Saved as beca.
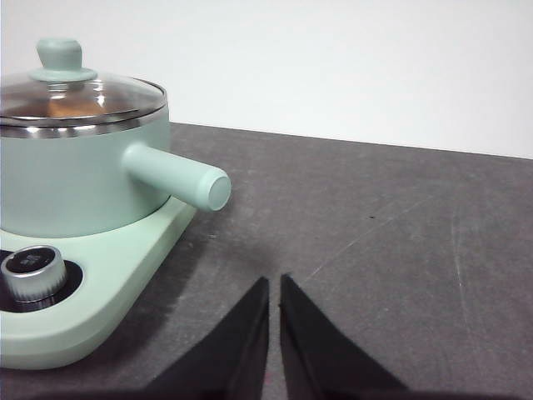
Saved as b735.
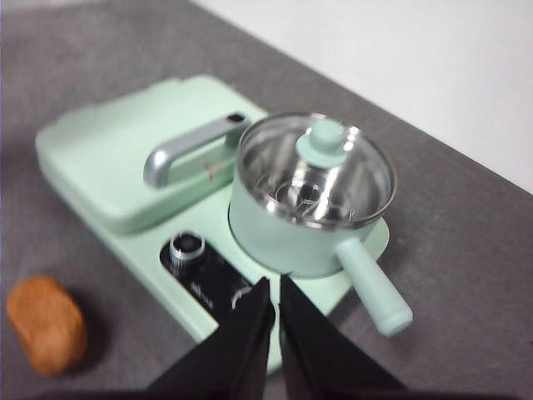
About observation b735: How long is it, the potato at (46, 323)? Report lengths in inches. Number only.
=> 3.5
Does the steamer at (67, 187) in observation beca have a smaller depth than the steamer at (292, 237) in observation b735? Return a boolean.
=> True
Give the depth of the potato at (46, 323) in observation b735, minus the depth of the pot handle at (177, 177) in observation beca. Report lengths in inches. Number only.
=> 2.2
